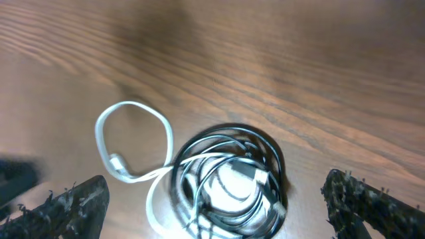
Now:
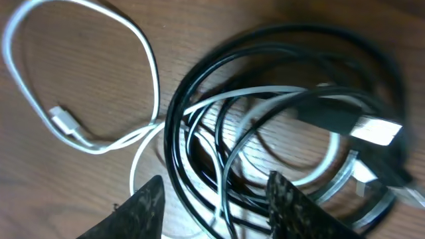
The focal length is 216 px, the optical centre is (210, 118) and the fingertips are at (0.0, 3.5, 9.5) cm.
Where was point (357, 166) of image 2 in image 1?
[263, 199]
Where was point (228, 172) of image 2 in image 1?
[200, 197]
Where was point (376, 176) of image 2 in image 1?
[270, 203]
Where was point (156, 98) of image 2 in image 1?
[169, 154]
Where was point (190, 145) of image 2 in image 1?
[182, 181]
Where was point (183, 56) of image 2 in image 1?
[185, 134]
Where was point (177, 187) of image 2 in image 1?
[174, 205]
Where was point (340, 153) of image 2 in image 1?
[257, 193]
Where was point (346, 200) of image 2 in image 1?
[262, 221]
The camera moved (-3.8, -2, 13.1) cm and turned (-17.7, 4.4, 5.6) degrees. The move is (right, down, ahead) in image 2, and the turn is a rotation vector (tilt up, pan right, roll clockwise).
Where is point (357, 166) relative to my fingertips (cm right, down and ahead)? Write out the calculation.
In image 1: (263, 199)
Lens distortion: small
Corrected for the turn = (263, 199) rotated by (17.7, -4.4, -5.6) degrees = (247, 124)
Disparity in x = 247 - 357 = -110 px
Pixels from centre = 247 - 210 = 37 px
Depth = (focal length · move right - pixels from centre · move ahead) / disparity = (216 · (-3.8) - 37 · 13.1) / (-110) = (-820.8 - 484.7) / (-110) = -1305.5 / (-110) = 11.9 cm
Right of the camera = (x - centre x) · depth / focal length = (357 - 210) · 11.9 / 216 = 8.1 cm
Down from the camera = (y - centre y) · depth / focal length = (166 - 118) · 11.9 / 216 = 2.6 cm
Offset = (right, down, depth) - fingertips = (8.1, 2.6, 11.9) - (0.0, 3.5, 9.5) = (8.1, -0.9, 2.4) cm
Is that point where the fingertips would close? no
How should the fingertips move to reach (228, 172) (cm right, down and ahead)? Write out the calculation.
In image 1: (200, 197)
Lens distortion: small
Corrected for the turn = (200, 197) rotated by (17.7, -4.4, -5.6) degrees = (188, 129)
Disparity in y = 129 - 172 = -43 px
Pixels from centre = 129 - 118 = 11 px
Depth = (focal length · move down - pixels from centre · move ahead) / disparity = (216 · (-2) - 11 · 13.1) / (-43) = (-432 - 144.1) / (-43) = -576.1 / (-43) = 13.4 cm
Right of the camera = (x - centre x) · depth / focal length = (228 - 210) · 13.4 / 216 = 1.1 cm
Down from the camera = (y - centre y) · depth / focal length = (172 - 118) · 13.4 / 216 = 3.4 cm
Offset = (right, down, depth) - fingertips = (1.1, 3.4, 13.4) - (0.0, 3.5, 9.5) = (1.1, -0.1, 3.9) cm
Is that point where the fingertips would close? no
